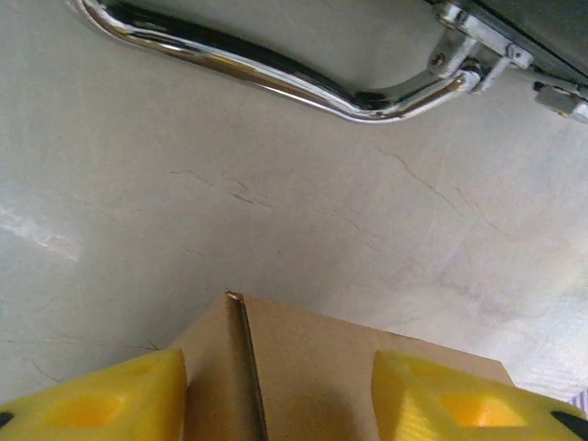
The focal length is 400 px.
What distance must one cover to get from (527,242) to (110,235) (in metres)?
0.226

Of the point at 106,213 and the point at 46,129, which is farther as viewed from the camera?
the point at 106,213

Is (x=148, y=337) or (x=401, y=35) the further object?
(x=148, y=337)

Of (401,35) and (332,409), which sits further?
(401,35)

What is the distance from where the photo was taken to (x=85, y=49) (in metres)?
0.094

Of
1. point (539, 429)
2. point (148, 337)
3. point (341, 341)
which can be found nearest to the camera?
point (539, 429)

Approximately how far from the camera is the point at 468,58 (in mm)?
105

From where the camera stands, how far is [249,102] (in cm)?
11.9

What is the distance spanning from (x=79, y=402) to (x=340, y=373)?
2.50 inches

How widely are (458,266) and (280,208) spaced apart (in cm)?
12.5

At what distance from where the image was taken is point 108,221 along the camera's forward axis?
0.124m

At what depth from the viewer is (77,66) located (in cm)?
9.6

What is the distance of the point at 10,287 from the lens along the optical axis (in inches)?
4.85

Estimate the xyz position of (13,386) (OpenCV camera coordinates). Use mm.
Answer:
(-109, 65, 148)

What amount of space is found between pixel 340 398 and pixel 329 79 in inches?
3.45

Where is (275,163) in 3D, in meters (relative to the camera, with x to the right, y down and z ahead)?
(-0.006, -0.019, 0.136)

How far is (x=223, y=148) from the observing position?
125 mm

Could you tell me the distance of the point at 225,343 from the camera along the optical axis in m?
0.095

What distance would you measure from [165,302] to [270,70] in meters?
0.098

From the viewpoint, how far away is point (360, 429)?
0.094 m

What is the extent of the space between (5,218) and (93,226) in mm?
24

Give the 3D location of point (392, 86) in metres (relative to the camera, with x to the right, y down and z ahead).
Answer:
(0.031, -0.042, 0.126)

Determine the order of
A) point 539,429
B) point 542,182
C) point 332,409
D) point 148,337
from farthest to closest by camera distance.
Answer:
1. point 542,182
2. point 148,337
3. point 332,409
4. point 539,429
